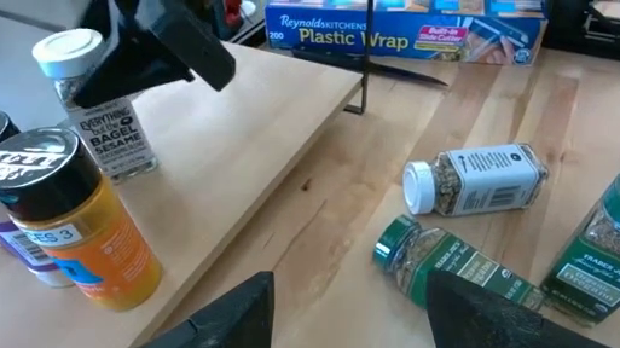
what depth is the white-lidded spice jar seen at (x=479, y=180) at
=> 309 mm
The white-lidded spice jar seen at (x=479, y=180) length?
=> 116 mm
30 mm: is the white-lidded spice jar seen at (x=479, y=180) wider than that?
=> yes
